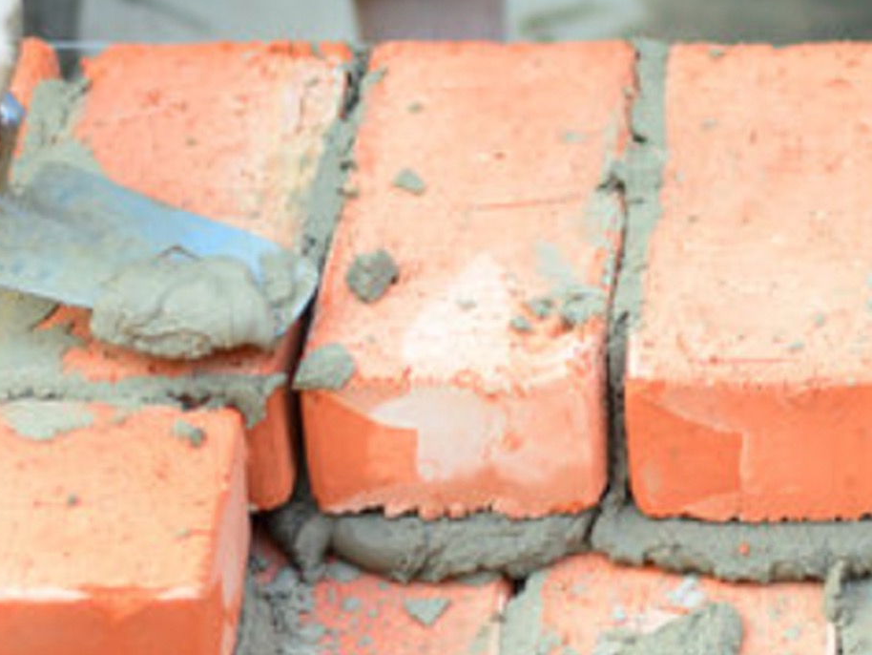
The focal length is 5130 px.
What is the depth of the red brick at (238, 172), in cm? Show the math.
Endpoints: (320, 45), (259, 512)
Physical size ≈ 20.9 cm
Size in pixels = √((320 − 259)² + (512 − 45)²) = 471 px
Depth = focal length × physical size / size in pixels = 5130 × 20.9 / 471 = 227.6 cm
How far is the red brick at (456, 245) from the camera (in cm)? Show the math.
Endpoints: (480, 45), (447, 516)
Physical size ≈ 20.0 cm
Size in pixels = √((480 − 447)² + (516 − 45)²) = 472 px
Depth = focal length × physical size / size in pixels = 5130 × 20.0 / 472 = 217.4 cm
